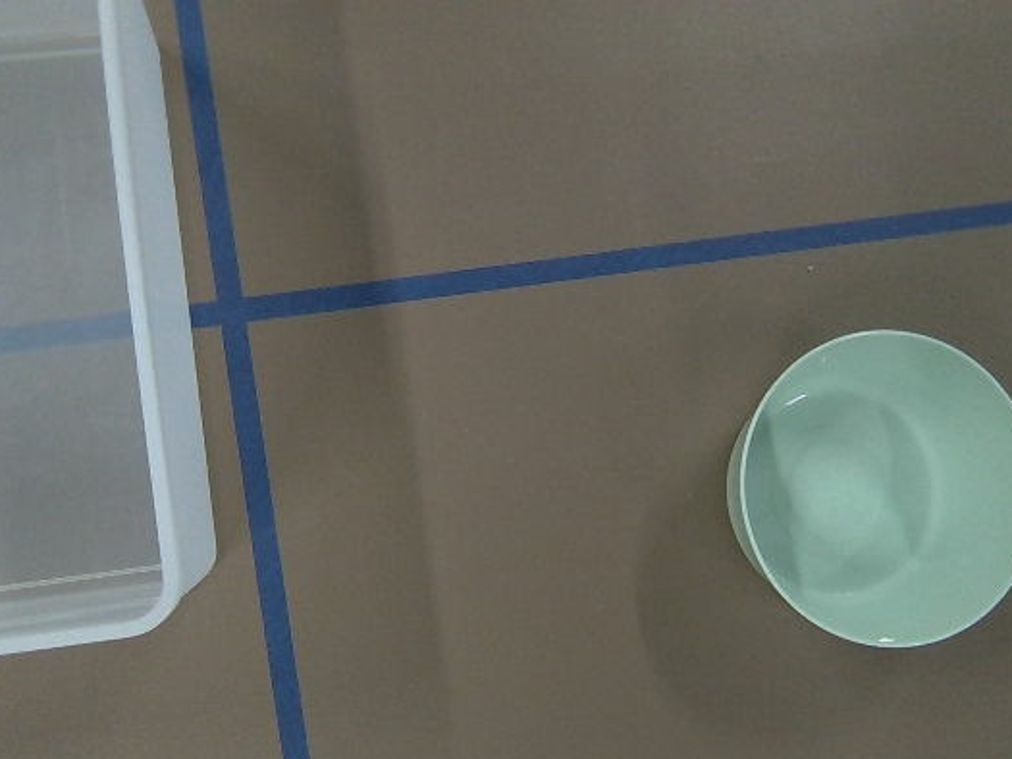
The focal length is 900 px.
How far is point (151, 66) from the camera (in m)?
0.325
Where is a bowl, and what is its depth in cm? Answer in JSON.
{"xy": [881, 476], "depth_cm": 37.9}
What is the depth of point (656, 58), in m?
0.380
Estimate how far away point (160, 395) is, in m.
0.263
